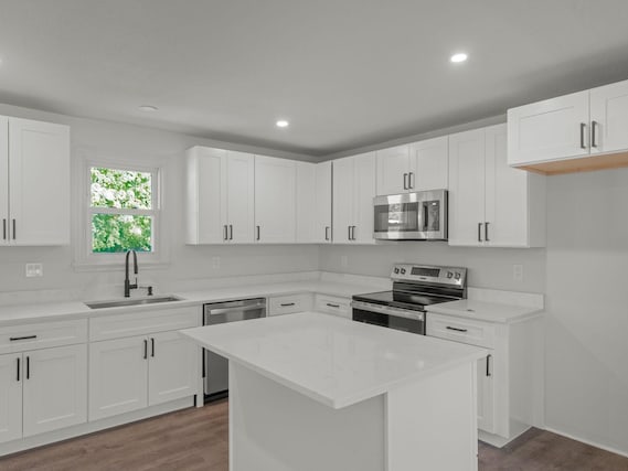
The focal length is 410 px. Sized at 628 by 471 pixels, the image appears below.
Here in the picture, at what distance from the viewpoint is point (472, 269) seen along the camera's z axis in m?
3.75

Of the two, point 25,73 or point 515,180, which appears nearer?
point 25,73

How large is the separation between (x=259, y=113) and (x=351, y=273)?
2266 mm

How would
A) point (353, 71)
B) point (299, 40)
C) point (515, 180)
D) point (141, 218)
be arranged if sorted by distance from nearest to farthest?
point (299, 40) < point (353, 71) < point (515, 180) < point (141, 218)

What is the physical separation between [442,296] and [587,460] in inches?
60.8

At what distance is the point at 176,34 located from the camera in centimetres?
211

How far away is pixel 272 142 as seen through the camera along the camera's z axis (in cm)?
456

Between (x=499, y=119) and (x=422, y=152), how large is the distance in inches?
26.4

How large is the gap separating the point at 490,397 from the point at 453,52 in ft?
7.63

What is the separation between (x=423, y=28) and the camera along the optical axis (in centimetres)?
206

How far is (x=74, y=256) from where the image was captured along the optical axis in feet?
11.5

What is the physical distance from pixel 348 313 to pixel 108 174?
262 centimetres

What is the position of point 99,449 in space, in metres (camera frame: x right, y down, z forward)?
(-1.50, 1.50, 2.85)

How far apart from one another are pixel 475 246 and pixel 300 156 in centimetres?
257

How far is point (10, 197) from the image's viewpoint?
291 centimetres

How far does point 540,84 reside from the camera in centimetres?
283

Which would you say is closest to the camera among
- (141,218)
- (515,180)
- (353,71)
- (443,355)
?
(443,355)

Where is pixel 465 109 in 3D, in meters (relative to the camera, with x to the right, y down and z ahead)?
(1.22, -1.02, 3.39)

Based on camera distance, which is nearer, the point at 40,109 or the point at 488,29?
the point at 488,29

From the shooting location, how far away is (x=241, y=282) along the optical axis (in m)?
4.53

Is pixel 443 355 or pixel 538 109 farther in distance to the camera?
pixel 538 109

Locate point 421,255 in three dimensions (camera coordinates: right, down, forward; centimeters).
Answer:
(107, 20, 417)

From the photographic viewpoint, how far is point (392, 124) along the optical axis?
3.83 meters
